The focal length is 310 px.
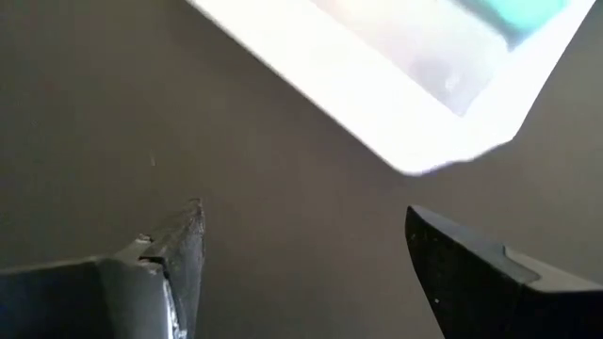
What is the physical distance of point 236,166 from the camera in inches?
7.77

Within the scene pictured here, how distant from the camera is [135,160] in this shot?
192 mm

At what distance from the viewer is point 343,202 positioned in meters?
0.191

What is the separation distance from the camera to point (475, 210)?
204 millimetres

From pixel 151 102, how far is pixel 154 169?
1.94 inches

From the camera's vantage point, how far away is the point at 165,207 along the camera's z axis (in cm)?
18.3

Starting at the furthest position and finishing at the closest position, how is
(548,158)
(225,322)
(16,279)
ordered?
1. (548,158)
2. (225,322)
3. (16,279)

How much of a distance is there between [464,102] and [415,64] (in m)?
0.047

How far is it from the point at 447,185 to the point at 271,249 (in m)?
0.123

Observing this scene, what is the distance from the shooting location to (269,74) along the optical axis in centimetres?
22.3

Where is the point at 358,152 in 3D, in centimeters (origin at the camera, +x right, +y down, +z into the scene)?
(3.7, -1.2, 20.5)

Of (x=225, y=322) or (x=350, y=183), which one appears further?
(x=350, y=183)

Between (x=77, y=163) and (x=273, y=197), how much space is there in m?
0.122

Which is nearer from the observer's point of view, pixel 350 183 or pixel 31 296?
pixel 31 296

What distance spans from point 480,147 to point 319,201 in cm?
12.6

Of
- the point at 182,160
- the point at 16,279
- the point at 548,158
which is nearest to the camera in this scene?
the point at 16,279

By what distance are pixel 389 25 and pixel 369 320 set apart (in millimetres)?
220

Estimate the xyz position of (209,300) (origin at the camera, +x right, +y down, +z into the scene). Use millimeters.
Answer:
(-51, 72, 169)

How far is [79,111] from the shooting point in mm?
198

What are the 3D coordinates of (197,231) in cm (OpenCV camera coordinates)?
(-3.0, 1.8, 8.8)

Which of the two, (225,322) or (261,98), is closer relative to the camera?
(225,322)

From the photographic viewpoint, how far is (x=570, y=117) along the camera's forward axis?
0.802 feet

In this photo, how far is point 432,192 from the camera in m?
0.201
